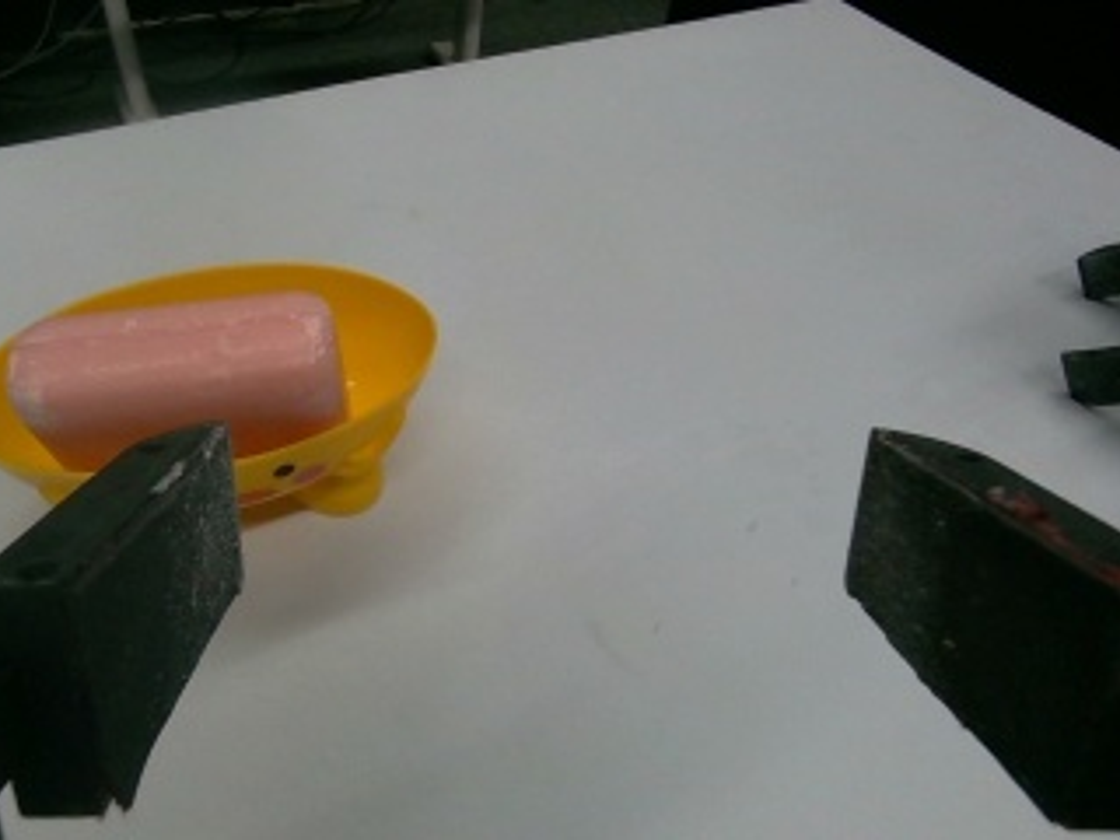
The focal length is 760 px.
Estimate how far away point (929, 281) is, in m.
0.354
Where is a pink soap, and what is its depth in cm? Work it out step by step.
Position in the image: (127, 376)
Edge pixels: (13, 401), (340, 365)
Size in the image = √((340 - 13)² + (401 - 365)²) = 329 px
True size ≈ 7.6 cm
Distance = focal length · true size / size in the image = 760 · 7.6 / 329 = 17.6 cm
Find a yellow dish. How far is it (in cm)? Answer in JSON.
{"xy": [323, 470], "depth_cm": 20.9}
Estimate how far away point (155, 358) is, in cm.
17.9
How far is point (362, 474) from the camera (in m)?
0.222
